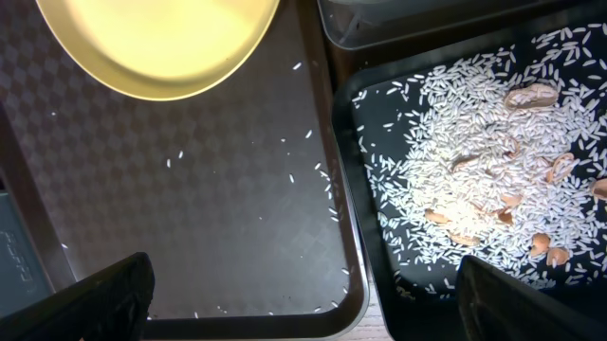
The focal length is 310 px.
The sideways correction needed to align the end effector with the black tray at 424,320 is nine centimetres right.
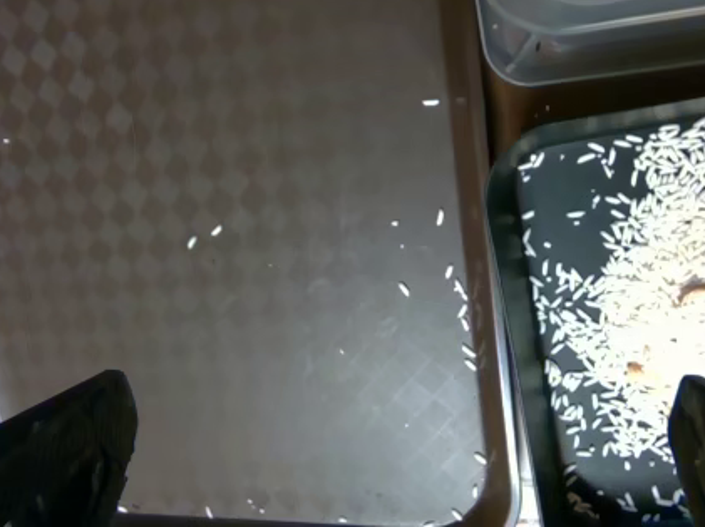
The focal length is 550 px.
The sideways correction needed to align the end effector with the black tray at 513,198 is five centimetres right.
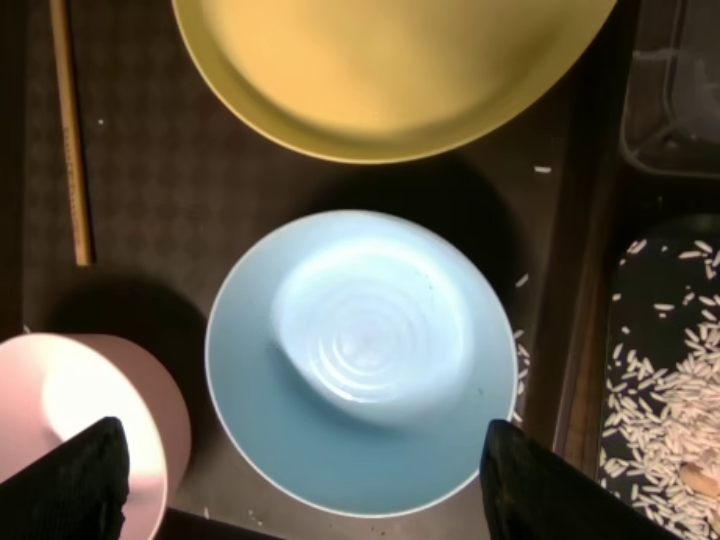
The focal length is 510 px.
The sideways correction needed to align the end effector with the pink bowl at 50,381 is fourteen centimetres left.
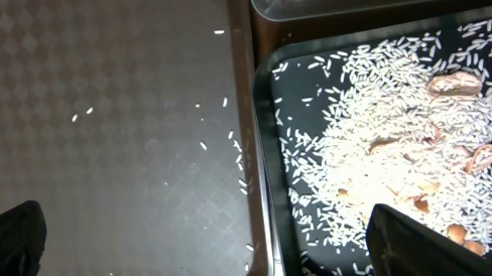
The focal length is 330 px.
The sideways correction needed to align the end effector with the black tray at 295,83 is six centimetres right.
